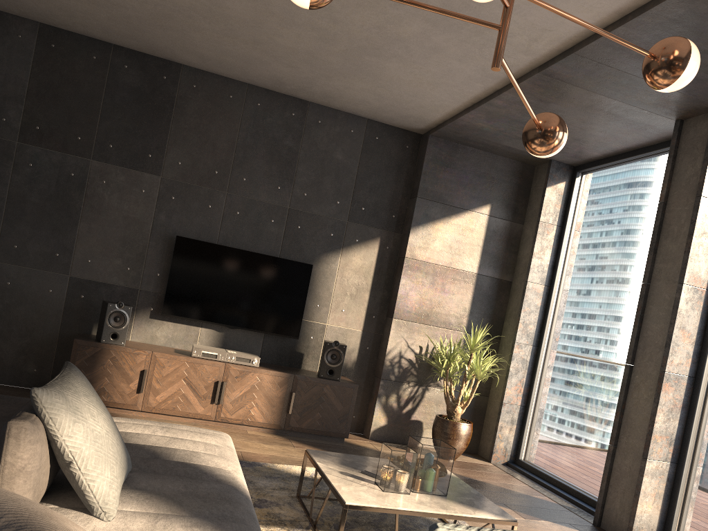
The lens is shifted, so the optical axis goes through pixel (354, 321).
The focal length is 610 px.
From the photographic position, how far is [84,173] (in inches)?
207

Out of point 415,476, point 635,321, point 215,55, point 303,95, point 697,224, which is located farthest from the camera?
point 303,95

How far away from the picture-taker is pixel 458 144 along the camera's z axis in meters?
5.98

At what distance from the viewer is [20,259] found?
5.18 metres

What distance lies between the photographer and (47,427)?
195 centimetres

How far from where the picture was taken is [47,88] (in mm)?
5142

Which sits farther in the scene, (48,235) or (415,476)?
(48,235)

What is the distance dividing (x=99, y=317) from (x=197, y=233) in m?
1.14

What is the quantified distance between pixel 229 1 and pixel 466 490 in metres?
3.47

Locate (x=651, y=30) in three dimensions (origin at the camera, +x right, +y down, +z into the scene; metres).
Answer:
(1.62, -1.58, 3.32)

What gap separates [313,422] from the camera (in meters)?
5.44

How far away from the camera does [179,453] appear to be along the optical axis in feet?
9.37

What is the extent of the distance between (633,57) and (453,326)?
119 inches

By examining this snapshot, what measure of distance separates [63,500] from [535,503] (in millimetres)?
3674

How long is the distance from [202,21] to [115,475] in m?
3.60

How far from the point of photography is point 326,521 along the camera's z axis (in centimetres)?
339

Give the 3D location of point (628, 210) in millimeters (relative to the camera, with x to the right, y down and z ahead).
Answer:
(2327, -942, 5182)

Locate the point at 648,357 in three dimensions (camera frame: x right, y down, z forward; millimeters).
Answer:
(2076, 256, 4299)

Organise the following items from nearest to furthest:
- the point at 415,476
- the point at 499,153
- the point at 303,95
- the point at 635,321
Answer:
the point at 415,476 → the point at 635,321 → the point at 303,95 → the point at 499,153

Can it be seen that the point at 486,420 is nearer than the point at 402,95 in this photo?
No

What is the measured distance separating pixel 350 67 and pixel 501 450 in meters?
3.76

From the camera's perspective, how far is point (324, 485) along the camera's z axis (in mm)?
4051

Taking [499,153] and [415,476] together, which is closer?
[415,476]
